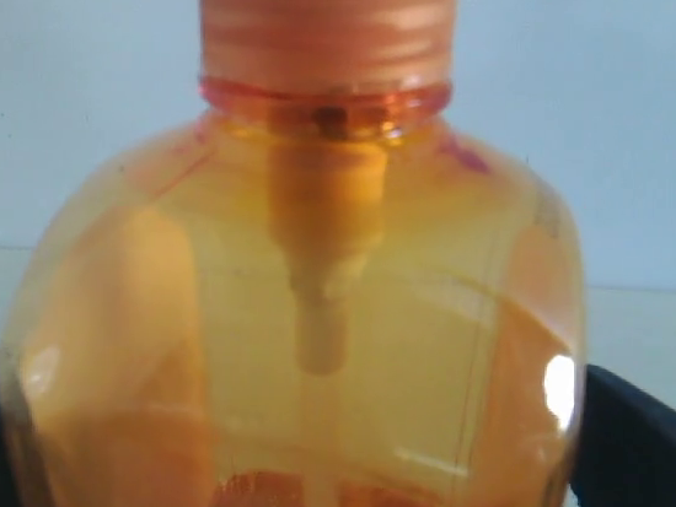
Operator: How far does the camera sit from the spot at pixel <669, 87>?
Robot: 395 millimeters
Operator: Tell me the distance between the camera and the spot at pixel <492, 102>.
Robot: 408 millimeters
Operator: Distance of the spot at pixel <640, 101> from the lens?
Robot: 401 millimeters
